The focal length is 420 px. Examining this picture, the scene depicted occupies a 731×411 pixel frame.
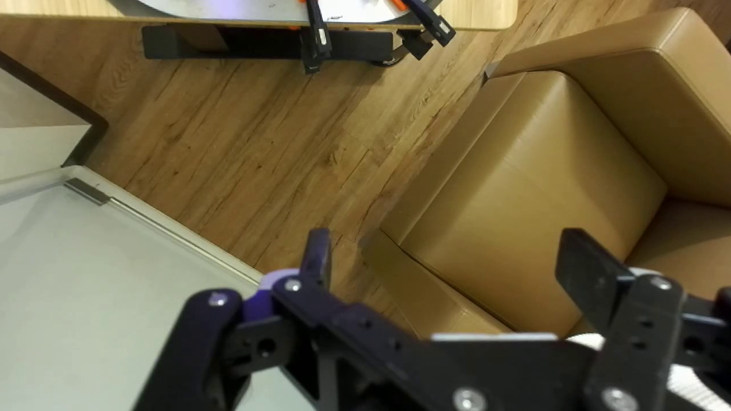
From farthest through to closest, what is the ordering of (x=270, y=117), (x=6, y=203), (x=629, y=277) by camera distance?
(x=270, y=117)
(x=6, y=203)
(x=629, y=277)

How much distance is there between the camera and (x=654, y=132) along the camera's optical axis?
0.943 m

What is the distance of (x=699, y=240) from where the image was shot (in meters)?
0.972

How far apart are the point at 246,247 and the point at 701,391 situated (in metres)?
1.172

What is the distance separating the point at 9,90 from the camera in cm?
92.8

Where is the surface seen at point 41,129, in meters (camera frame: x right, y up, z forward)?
(-0.654, 0.154, 0.856)

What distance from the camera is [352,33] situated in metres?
1.239

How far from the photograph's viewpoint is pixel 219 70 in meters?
1.247

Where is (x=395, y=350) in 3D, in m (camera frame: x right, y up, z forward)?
(0.006, -0.029, 0.085)

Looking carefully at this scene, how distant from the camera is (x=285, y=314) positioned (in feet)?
0.363

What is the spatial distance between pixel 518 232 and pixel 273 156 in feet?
2.528

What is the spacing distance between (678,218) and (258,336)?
1256 millimetres

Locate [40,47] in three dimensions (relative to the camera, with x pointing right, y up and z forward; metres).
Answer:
(-0.868, 0.421, 1.132)

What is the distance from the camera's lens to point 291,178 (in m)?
1.362

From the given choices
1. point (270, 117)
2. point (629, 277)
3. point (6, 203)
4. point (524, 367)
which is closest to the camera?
point (524, 367)

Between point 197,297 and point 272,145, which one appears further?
point 272,145

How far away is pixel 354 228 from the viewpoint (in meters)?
1.445

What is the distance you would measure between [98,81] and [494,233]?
114.0 cm

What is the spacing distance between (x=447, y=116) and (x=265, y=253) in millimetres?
772

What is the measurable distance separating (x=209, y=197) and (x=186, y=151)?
6.11 inches

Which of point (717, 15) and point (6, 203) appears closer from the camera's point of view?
point (6, 203)

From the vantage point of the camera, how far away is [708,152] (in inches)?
34.24

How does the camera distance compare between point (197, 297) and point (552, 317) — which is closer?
point (197, 297)
